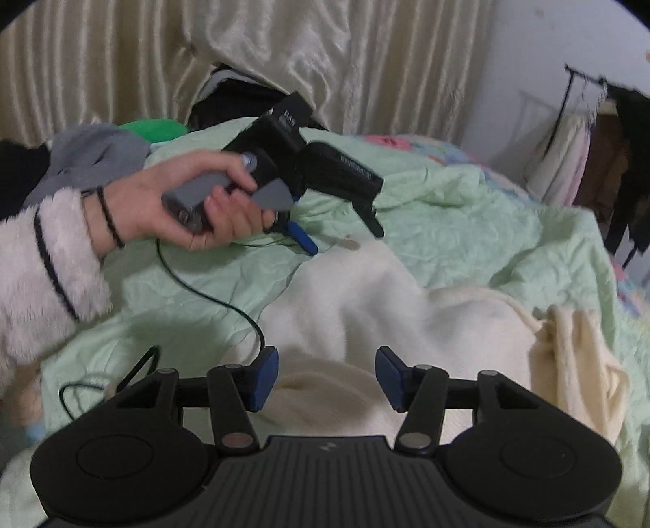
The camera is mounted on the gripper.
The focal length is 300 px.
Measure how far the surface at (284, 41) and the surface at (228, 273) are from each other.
83.7 cm
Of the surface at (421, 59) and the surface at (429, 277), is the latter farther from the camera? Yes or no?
no
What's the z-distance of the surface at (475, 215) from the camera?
52.7 cm
